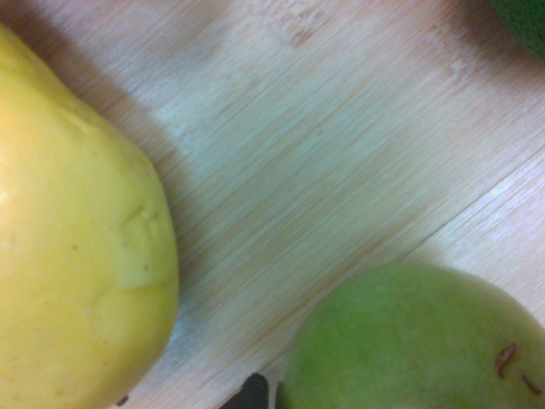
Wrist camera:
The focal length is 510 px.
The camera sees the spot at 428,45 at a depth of 239 mm.
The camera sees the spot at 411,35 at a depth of 237 mm.
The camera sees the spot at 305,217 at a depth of 249 mm.
